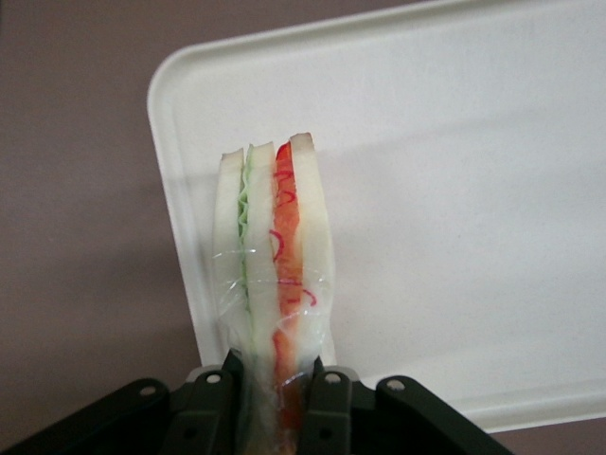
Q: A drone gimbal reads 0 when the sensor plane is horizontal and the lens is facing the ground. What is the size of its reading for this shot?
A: 7°
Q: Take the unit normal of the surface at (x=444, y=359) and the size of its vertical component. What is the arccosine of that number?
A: 1°
